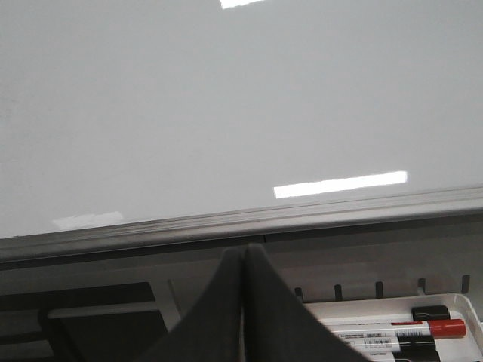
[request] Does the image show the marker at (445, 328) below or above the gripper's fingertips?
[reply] below
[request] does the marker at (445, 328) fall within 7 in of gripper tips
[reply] no
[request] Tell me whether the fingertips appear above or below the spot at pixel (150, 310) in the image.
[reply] above
